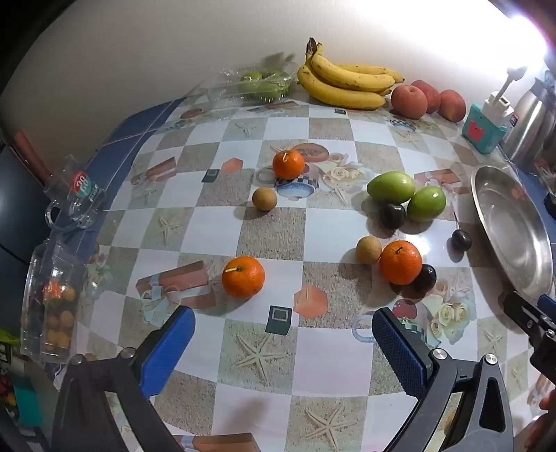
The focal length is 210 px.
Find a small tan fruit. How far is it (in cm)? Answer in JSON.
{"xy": [369, 248], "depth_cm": 17.9}
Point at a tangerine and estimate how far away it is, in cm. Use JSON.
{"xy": [400, 263], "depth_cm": 15.9}
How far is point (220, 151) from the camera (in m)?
0.287
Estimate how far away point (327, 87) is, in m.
0.303
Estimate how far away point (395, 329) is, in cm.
8.1
